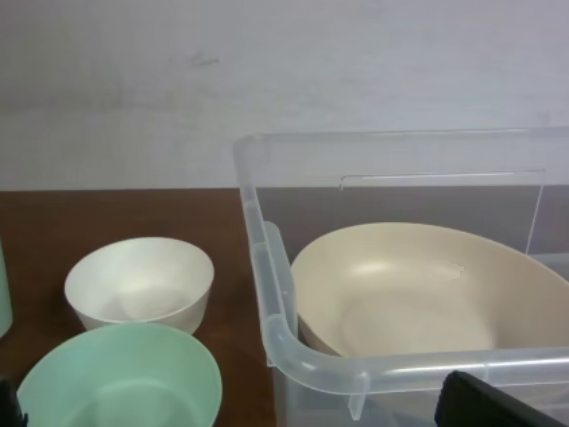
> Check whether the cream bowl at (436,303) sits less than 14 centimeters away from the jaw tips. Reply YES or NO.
NO.
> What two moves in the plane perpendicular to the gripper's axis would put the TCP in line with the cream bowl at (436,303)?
Right: 17.5 centimeters; down: 14.2 centimeters.
